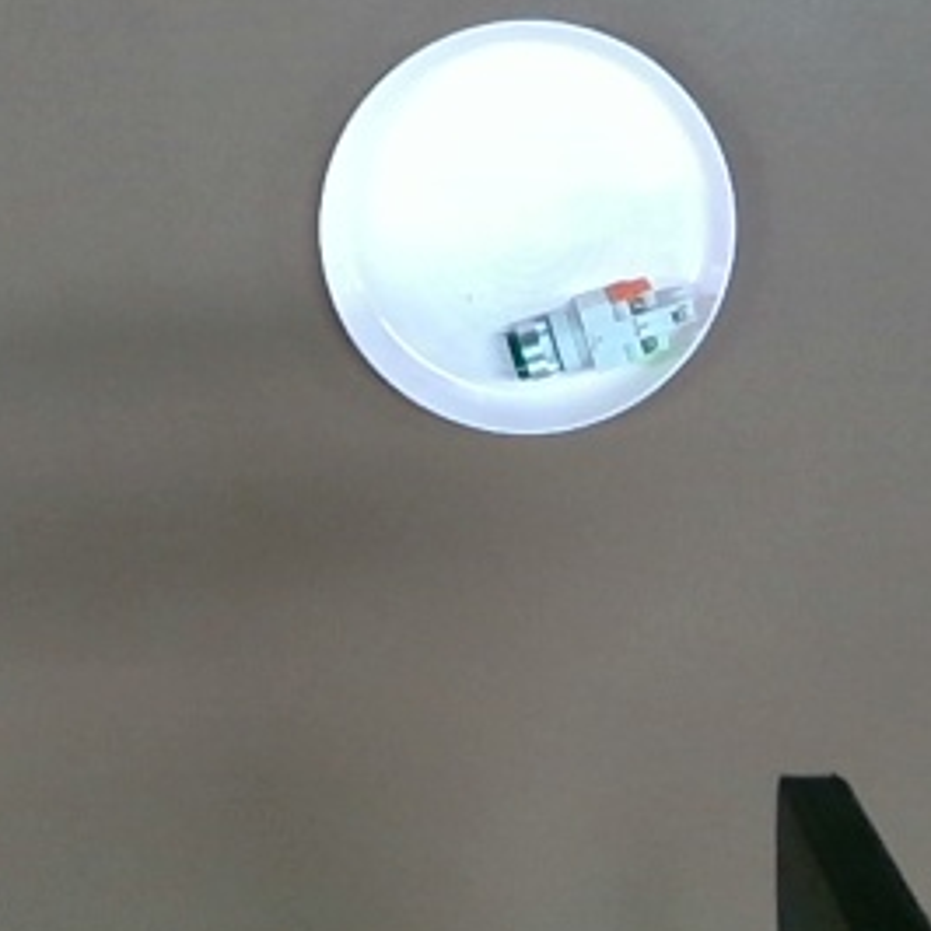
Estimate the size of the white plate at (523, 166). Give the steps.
Physical size: about 18.4 cm
Opposite edges: (320, 227), (733, 227)
Size in the image = 733 - 320 = 413 px
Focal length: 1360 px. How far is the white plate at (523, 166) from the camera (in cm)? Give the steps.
Distance = focal length * physical size / size in the image = 1360 * 18.4 / 413 = 60.6 cm
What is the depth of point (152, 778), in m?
0.666
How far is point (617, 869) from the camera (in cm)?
67.0
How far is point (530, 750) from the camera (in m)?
0.661
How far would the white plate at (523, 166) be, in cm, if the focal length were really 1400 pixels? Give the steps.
Distance = focal length * physical size / size in the image = 1400 * 18.4 / 413 = 62.4 cm
